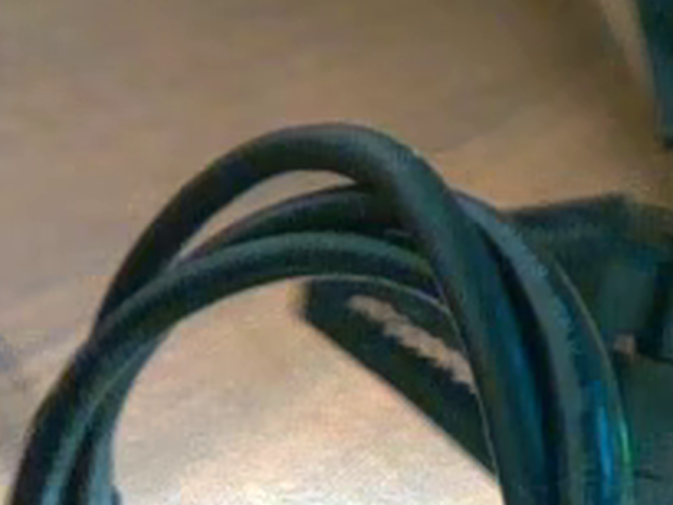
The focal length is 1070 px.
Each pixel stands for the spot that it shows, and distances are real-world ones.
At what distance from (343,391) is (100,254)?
0.428 feet

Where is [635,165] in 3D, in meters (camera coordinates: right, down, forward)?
(0.229, -0.068, 0.806)

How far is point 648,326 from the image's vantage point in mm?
228

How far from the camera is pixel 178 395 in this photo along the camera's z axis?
47.8 centimetres

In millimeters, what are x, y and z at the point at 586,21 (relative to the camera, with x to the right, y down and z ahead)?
(196, -183, 837)

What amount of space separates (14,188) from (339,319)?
23.9cm

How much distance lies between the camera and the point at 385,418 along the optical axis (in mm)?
547

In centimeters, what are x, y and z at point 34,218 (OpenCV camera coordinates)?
(-11.6, -1.2, 47.0)

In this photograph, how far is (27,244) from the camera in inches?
18.27

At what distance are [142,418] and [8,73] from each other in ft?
0.500

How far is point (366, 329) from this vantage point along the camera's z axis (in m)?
0.268

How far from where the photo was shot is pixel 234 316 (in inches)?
20.19

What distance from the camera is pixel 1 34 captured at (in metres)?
0.495

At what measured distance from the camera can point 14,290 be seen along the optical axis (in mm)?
452

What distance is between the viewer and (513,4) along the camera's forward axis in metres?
0.774

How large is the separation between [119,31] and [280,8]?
108mm
